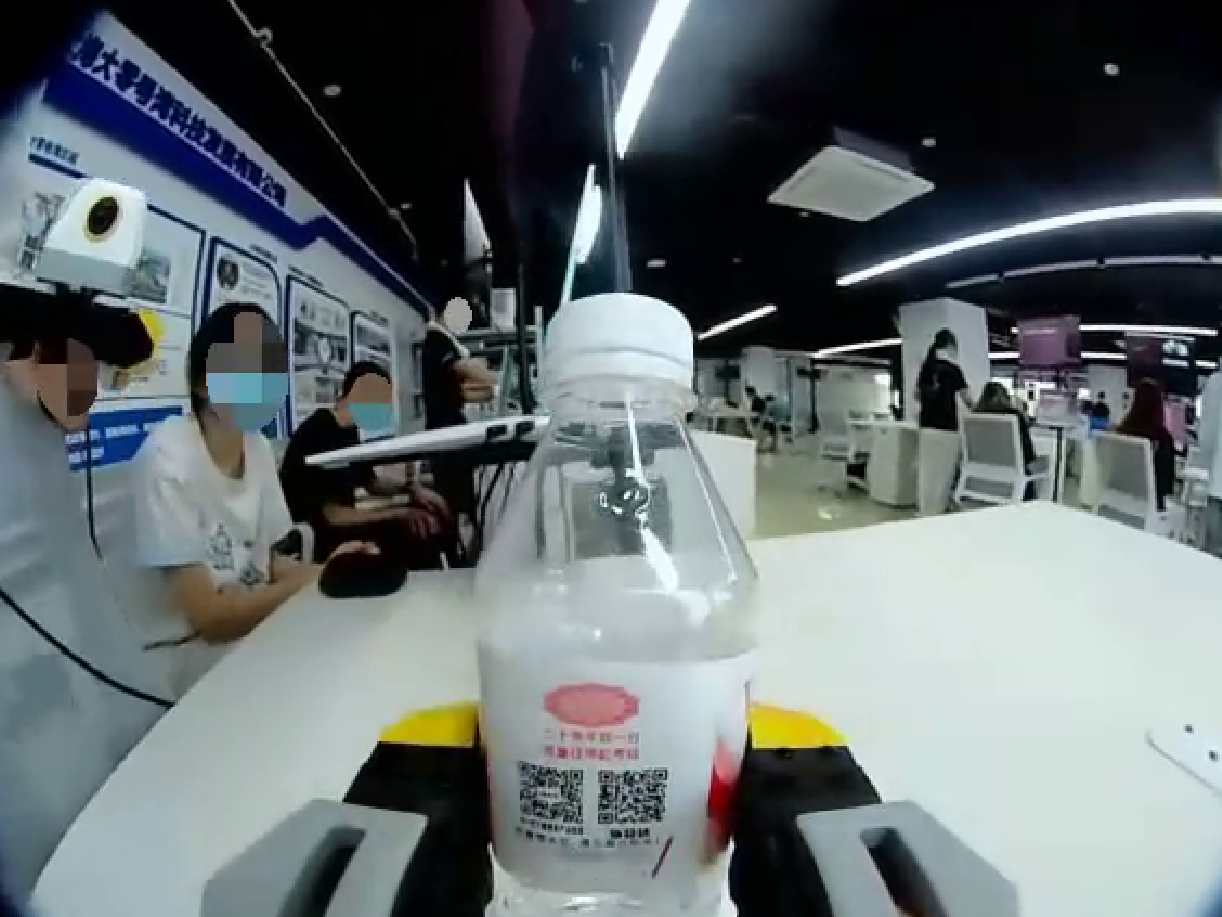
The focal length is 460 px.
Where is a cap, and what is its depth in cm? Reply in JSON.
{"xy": [612, 334], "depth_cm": 9.4}
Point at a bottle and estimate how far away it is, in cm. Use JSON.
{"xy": [616, 590], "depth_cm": 7.4}
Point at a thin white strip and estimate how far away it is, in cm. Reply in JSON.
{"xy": [889, 265], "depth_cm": 368.1}
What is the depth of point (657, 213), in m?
3.543
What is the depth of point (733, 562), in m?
0.083
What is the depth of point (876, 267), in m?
3.815
